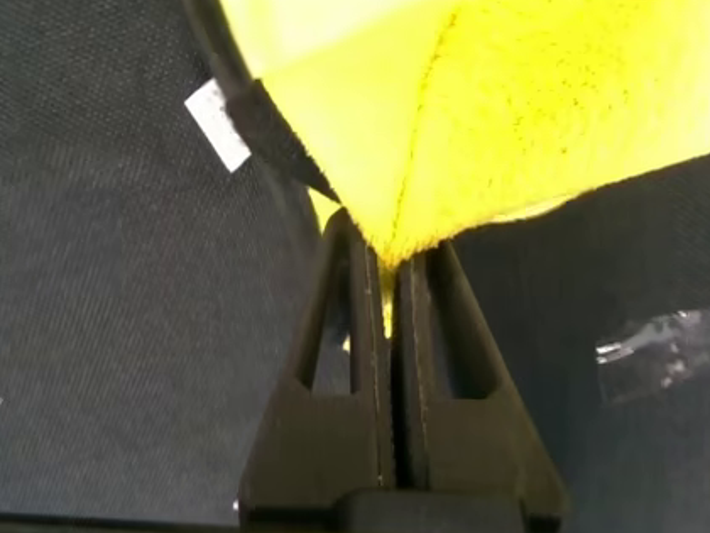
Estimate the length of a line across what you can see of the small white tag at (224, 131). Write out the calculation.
Real span ≈ 2.4 cm
Opposite edges: (198, 90), (244, 161)
Apparent span = √((244 − 198)² + (161 − 90)²) = 85 px
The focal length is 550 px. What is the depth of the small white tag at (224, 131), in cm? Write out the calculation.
Depth = focal length × real span / apparent span = 550 × 2.4 / 85 = 15.5 cm
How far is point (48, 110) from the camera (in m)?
0.159
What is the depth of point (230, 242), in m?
0.178
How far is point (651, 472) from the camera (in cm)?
21.7
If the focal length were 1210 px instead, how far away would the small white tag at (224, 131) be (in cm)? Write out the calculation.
Depth = focal length × real span / apparent span = 1210 × 2.4 / 85 = 34.2 cm
